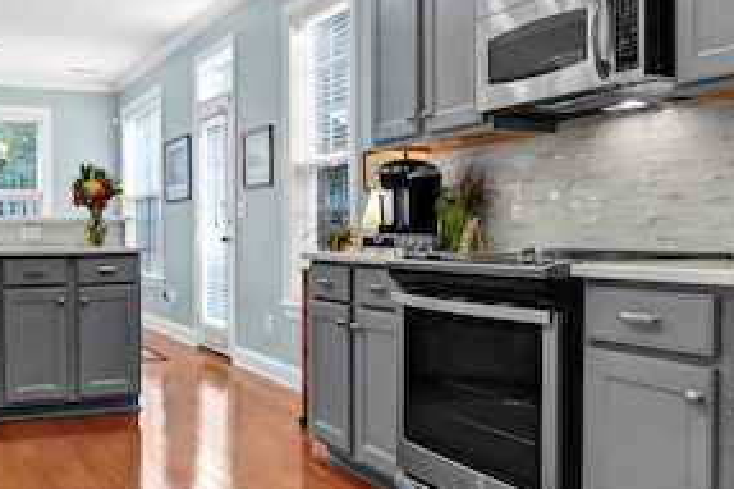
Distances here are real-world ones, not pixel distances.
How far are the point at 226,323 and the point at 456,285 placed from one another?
13.9ft

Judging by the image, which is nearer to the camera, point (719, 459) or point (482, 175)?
point (719, 459)

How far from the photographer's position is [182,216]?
304 inches

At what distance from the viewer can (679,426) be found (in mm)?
2086

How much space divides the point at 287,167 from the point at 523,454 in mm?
3315

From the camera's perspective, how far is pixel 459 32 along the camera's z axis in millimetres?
3301

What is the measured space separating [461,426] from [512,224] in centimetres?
114

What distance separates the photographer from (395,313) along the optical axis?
315cm

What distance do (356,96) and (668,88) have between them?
7.81ft

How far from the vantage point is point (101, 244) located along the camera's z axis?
4.69 m

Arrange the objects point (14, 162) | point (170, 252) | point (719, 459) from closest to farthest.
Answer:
point (719, 459), point (170, 252), point (14, 162)

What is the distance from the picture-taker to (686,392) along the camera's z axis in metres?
2.06

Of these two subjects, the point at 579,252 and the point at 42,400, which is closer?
the point at 579,252

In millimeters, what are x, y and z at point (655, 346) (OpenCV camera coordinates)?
(664, 239, 2151)

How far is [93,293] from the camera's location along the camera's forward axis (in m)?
4.37

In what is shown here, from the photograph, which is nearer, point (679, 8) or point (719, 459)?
point (719, 459)

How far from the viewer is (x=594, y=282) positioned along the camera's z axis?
7.62 feet

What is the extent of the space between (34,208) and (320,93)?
5.84 metres

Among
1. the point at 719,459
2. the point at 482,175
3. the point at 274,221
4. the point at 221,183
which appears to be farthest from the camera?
the point at 221,183

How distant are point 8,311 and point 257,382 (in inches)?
73.3

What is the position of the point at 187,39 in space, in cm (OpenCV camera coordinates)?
(-158, -180, 746)

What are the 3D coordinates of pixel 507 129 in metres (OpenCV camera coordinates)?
(0.49, -0.42, 3.23)

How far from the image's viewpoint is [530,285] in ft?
7.92
